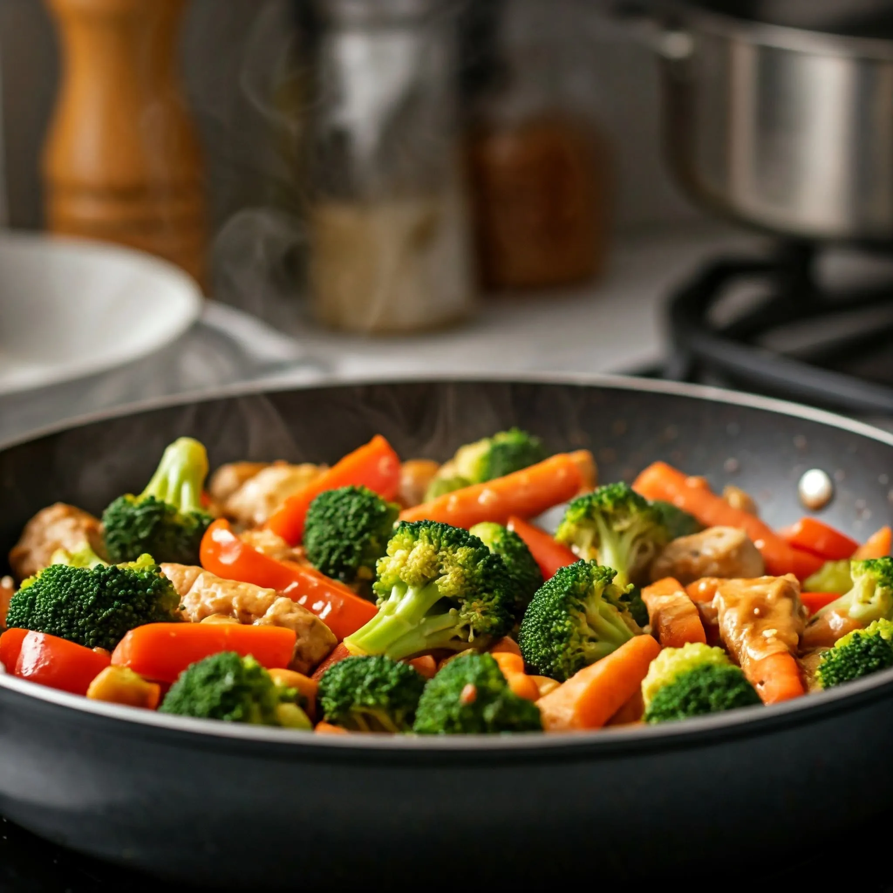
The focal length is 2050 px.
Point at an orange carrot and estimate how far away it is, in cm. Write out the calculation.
Pixel: (723, 517)
Opposite edges: (645, 471), (814, 572)
Size in the image = √((814 - 645)² + (572 - 471)²) = 197 px
Actual size ≈ 6.7 cm
Distance from the camera = focal length · actual size / size in the image = 2050 · 6.7 / 197 = 69.7 cm
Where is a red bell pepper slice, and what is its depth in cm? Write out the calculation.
Pixel: (199, 645)
Opposite edges: (112, 656), (295, 639)
Size in the image = √((295 - 112)² + (656 - 639)²) = 184 px
Actual size ≈ 5.0 cm
Distance from the camera = focal length · actual size / size in the image = 2050 · 5.0 / 184 = 55.7 cm
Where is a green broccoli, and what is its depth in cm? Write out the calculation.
Pixel: (94, 602)
Opposite edges: (8, 611), (176, 594)
Size in the image = √((176 - 8)² + (611 - 594)²) = 169 px
Actual size ≈ 4.7 cm
Distance from the camera = focal length · actual size / size in the image = 2050 · 4.7 / 169 = 57.0 cm
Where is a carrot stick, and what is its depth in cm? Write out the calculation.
Pixel: (506, 495)
Opposite edges: (400, 519), (581, 476)
Size in the image = √((581 - 400)² + (519 - 476)²) = 186 px
Actual size ≈ 6.1 cm
Distance from the camera = focal length · actual size / size in the image = 2050 · 6.1 / 186 = 67.2 cm
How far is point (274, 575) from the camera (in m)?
0.616
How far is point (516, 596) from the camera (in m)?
0.608
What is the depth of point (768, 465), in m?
0.735
